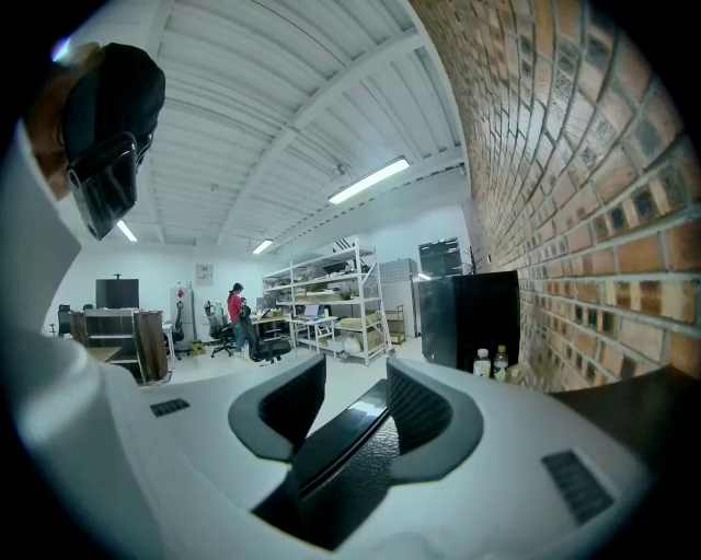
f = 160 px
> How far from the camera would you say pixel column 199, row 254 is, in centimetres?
342 centimetres.
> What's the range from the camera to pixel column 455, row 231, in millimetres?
3146 millimetres.
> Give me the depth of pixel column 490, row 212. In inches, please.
47 inches.
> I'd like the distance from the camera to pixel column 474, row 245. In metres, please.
2.65 metres.
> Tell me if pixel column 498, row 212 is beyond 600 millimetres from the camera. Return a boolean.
True
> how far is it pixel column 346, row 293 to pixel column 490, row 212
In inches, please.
94 inches.
